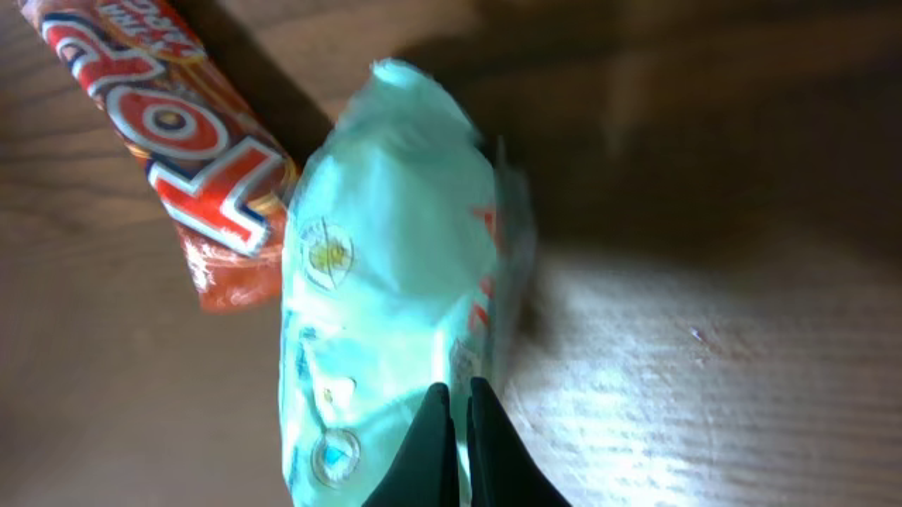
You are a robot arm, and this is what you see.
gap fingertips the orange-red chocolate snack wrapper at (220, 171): 3 inches
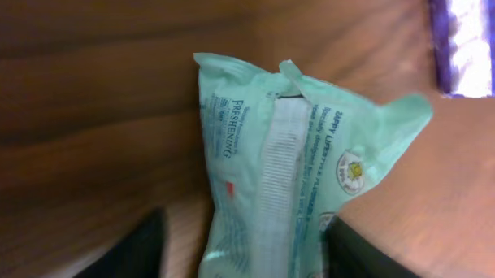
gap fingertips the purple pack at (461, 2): 10 inches
